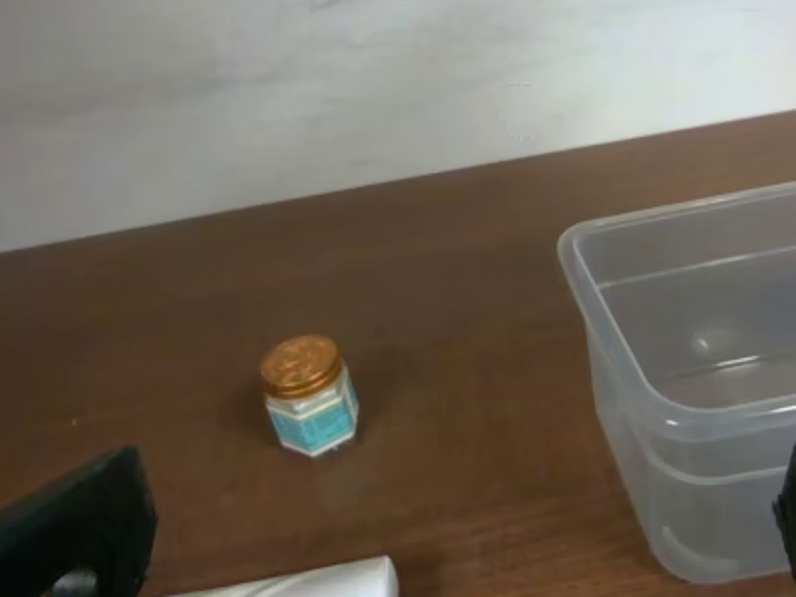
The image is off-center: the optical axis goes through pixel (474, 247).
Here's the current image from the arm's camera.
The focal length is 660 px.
Give the vector from the gripper fingertips to the jar in centimeters, in the camera frame with x right, y down, z forward.
Answer:
(-7.6, 4.3, 22.0)
